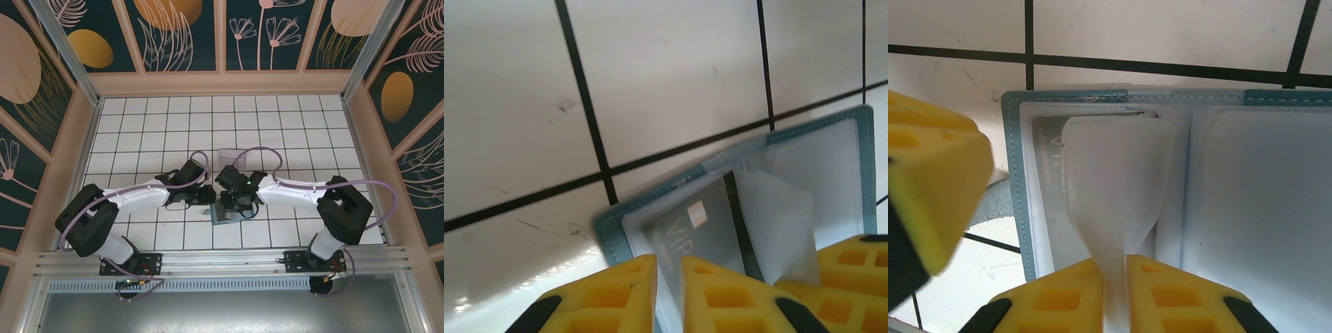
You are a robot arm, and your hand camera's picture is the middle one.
1. please estimate depth for the grey credit card at 700,230
A) 0.220 m
B) 0.136 m
B
2. How far apart sideways are the gripper tips and the grey credit card at 700,230, and in what direction? Answer in meters.
0.016 m right
